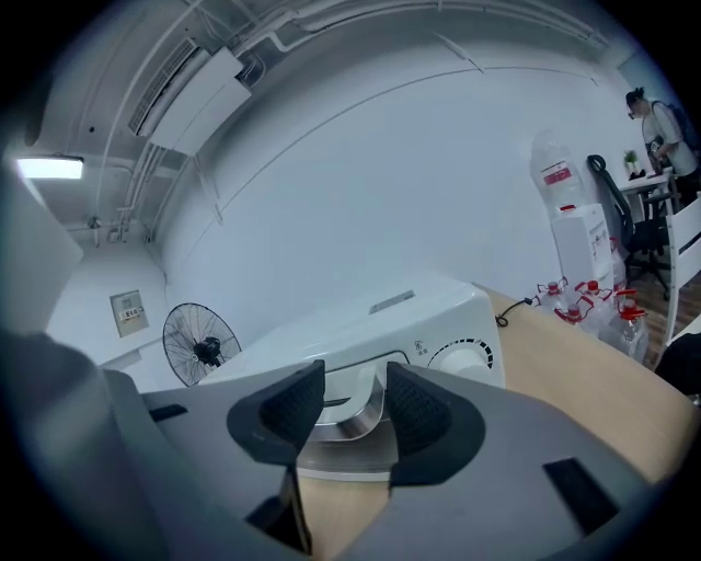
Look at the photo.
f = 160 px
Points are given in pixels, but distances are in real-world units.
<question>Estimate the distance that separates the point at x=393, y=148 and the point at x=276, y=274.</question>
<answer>approx. 118.6 centimeters</answer>
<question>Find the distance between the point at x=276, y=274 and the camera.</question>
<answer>approx. 117.3 centimeters</answer>
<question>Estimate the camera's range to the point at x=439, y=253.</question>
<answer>approx. 88.5 centimeters</answer>
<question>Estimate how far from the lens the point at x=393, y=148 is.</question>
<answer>approx. 85.3 centimeters</answer>
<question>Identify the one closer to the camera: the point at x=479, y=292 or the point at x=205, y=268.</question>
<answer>the point at x=479, y=292</answer>
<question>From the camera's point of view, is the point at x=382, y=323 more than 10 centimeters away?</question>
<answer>yes</answer>
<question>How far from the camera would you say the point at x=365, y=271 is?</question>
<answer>approx. 100.8 centimeters</answer>
